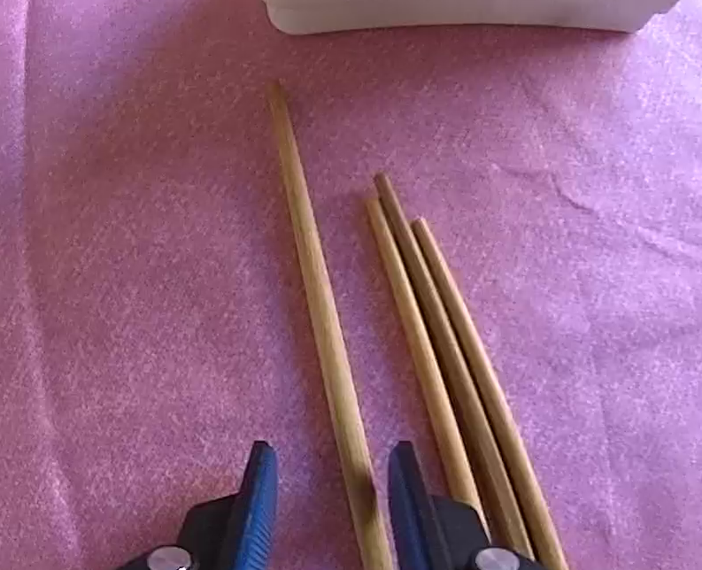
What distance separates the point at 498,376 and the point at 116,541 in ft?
0.37

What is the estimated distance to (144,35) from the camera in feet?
0.51

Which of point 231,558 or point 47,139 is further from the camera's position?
point 47,139

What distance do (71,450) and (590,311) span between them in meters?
0.15

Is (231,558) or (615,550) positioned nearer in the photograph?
(231,558)

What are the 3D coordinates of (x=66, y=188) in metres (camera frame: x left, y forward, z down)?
(0.083, 0.144, -0.030)

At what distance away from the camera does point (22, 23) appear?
154 millimetres

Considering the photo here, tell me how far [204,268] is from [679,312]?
0.458 feet

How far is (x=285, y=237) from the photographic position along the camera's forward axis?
144mm

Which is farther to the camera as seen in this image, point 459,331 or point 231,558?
point 459,331

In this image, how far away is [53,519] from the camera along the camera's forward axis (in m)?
0.13

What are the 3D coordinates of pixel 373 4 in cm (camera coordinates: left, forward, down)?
(-0.7, 14.1, -8.0)

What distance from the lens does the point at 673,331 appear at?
144 mm

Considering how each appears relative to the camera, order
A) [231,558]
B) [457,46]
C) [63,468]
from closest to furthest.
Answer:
[231,558] < [63,468] < [457,46]

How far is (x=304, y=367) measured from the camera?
0.452ft

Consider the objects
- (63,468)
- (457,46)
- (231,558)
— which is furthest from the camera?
(457,46)

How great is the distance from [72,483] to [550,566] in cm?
13.4

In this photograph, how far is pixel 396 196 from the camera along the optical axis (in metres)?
0.14

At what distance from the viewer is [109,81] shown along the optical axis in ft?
0.49

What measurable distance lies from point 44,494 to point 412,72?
16.3 cm

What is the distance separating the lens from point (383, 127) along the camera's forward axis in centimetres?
15.0

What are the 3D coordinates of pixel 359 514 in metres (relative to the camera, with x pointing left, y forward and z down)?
(-0.003, 0.129, 0.058)

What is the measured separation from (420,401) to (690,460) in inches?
3.53
